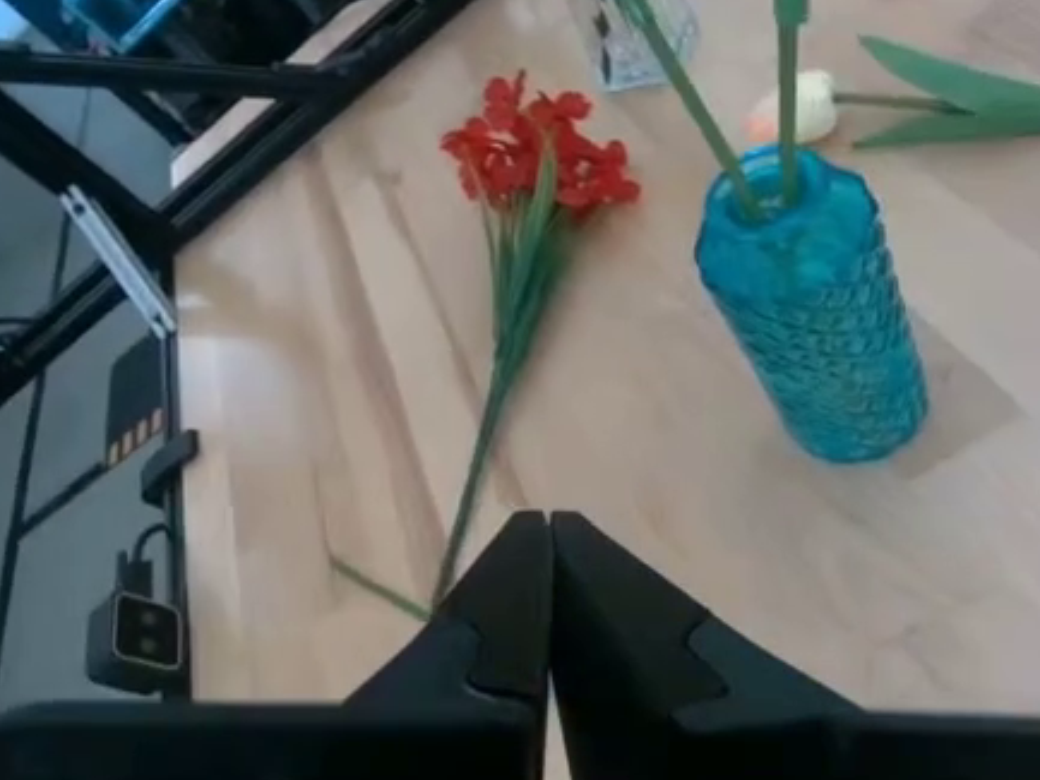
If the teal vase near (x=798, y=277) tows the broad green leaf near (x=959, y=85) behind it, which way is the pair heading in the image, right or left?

Left

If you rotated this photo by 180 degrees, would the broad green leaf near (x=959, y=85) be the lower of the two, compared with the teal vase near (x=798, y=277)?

Yes

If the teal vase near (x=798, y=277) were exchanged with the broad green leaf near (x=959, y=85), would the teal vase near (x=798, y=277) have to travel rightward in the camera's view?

Yes

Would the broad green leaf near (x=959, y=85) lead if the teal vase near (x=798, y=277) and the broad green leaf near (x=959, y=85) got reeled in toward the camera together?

No

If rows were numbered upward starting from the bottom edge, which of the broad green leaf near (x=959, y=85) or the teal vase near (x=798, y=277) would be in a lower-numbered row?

The teal vase

